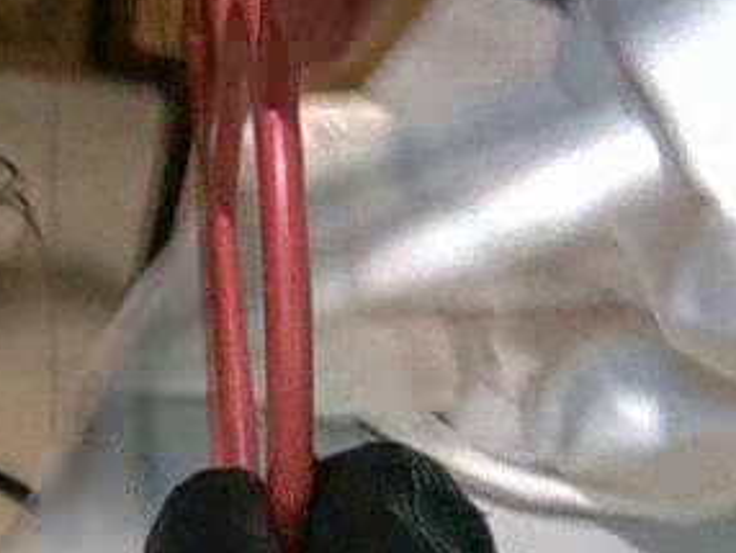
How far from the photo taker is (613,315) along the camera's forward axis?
0.836 feet

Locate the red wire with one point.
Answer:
(286, 284)

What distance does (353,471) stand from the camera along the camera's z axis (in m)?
0.089

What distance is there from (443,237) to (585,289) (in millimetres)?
35

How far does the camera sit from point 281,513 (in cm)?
8.8

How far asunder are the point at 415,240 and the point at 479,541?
177mm

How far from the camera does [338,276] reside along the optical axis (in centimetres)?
26.6

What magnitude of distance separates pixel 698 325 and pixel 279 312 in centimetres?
14.9

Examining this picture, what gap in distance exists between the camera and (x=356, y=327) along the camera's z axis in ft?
0.881

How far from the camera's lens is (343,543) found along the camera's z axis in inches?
3.08

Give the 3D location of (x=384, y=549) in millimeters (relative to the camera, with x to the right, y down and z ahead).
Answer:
(1, 20, 76)

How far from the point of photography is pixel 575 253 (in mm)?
249

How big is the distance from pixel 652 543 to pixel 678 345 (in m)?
0.061

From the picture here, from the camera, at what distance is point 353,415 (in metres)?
0.274

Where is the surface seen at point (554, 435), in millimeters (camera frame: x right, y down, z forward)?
(44, 39, 260)
